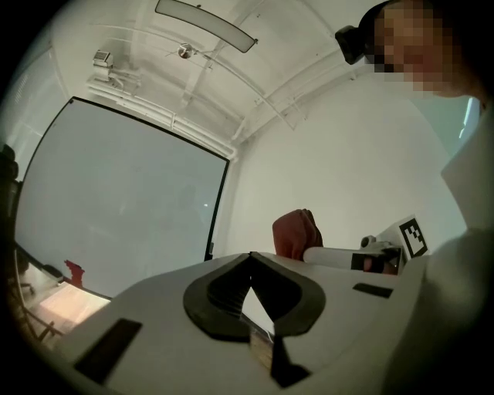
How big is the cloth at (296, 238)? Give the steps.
Actual size: about 5.6 cm
Edge pixels: (285, 214), (303, 254)
Size in the image = sqrt((303 - 285)^2 + (254 - 214)^2) = 44 px
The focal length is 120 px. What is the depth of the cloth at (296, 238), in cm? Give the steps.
Depth = focal length * actual size / size in the image = 120 * 5.6 / 44 = 15.3 cm
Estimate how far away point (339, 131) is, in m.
1.14
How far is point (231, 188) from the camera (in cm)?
251.9
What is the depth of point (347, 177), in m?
0.98
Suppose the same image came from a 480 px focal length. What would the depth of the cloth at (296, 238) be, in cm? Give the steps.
Depth = focal length * actual size / size in the image = 480 * 5.6 / 44 = 61.1 cm
